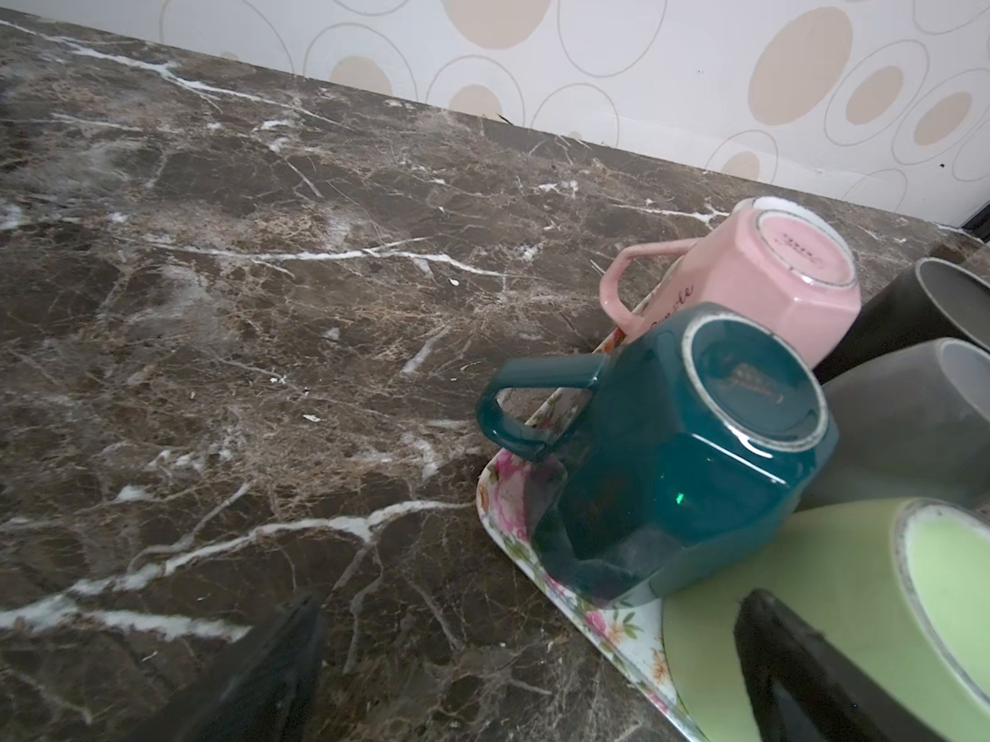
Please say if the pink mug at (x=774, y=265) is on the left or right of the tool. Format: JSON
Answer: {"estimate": "right"}
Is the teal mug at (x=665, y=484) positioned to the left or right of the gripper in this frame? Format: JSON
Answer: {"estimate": "right"}
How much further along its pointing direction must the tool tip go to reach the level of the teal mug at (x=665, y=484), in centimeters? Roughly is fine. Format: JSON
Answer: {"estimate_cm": 4}
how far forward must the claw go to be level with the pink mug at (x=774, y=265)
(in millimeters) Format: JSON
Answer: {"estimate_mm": 105}
